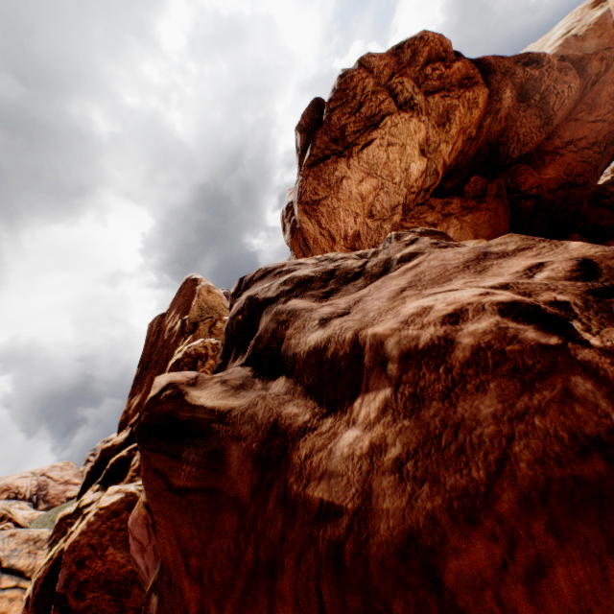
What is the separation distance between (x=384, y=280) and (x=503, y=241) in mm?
3094

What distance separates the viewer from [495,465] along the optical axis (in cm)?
328

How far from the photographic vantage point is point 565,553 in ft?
9.30

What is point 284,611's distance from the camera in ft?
15.6

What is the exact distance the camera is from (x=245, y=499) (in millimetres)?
5578

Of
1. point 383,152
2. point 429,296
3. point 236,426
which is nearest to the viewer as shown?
point 429,296

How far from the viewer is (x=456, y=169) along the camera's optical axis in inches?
1260

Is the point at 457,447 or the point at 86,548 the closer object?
the point at 457,447

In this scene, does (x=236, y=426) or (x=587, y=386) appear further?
(x=236, y=426)

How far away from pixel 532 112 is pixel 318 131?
19907mm

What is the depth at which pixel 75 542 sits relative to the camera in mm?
12750

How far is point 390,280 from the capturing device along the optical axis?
24.1 feet

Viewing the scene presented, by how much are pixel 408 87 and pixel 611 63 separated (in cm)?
2092

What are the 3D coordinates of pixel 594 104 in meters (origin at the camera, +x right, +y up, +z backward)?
(27.92, 19.71, -29.83)

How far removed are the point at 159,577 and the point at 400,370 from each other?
24.4ft

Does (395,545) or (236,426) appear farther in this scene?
(236,426)

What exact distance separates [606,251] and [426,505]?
5.40 metres

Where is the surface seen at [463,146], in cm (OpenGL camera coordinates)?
(1486, 1522, -2908)

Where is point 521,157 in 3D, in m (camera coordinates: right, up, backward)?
(22.03, 15.33, -31.55)

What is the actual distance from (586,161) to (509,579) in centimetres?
4254

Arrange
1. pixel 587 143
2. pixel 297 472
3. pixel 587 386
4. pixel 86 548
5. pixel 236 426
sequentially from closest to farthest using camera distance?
pixel 587 386
pixel 297 472
pixel 236 426
pixel 86 548
pixel 587 143

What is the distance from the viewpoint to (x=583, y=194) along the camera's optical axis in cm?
3216

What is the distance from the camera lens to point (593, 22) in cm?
2981
